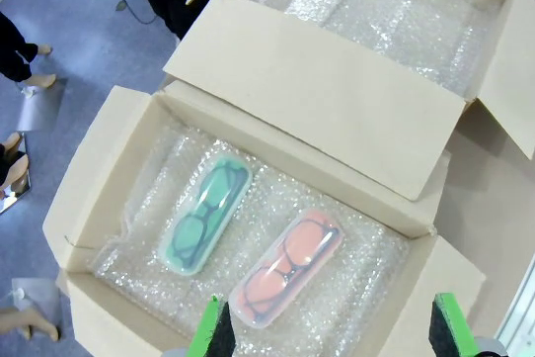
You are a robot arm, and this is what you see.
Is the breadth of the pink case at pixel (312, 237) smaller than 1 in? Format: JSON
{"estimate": false}
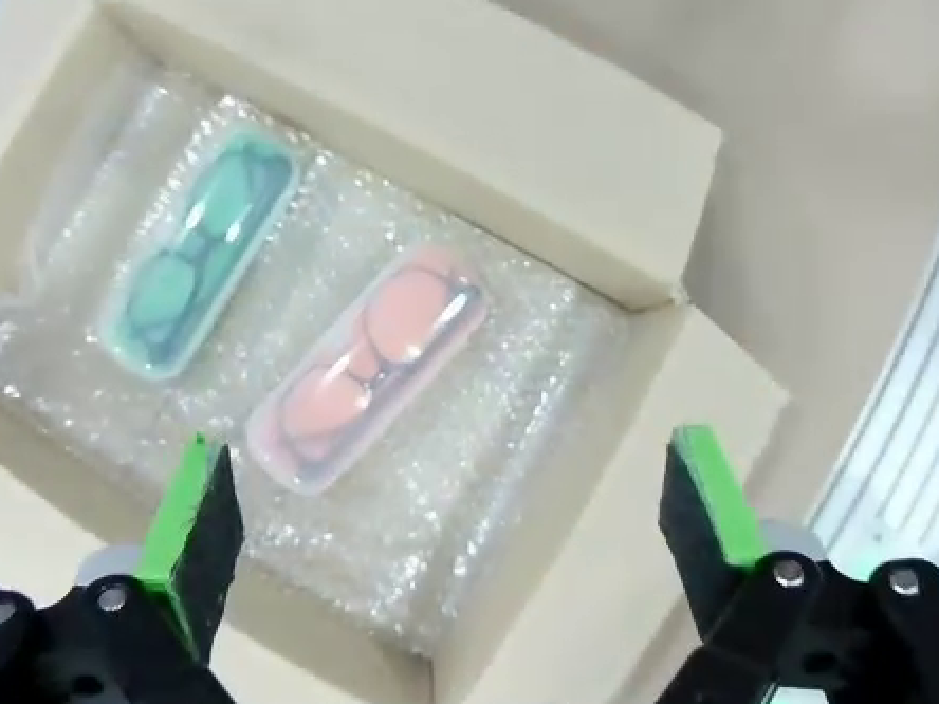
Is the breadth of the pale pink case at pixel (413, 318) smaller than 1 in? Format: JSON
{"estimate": false}
